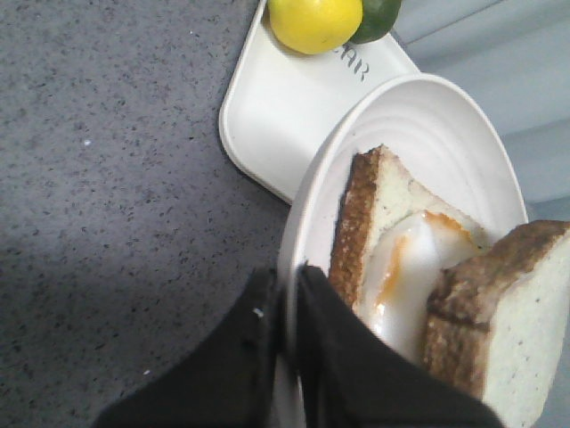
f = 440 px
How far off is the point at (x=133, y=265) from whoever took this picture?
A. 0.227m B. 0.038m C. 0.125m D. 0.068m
A
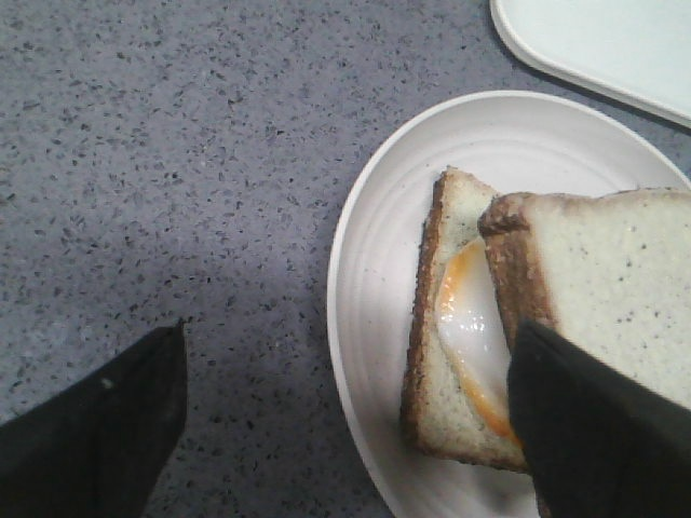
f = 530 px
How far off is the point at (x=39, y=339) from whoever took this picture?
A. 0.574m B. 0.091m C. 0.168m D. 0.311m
C
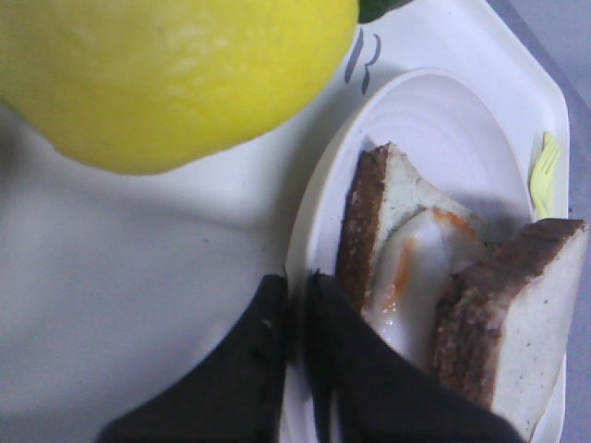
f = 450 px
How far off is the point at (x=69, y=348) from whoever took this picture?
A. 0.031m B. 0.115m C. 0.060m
B
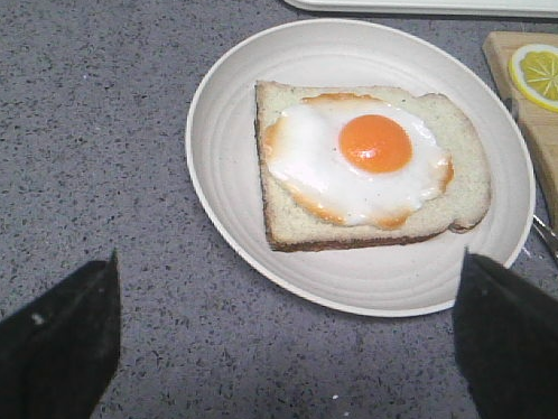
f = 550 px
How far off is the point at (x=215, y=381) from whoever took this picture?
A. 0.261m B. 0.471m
A
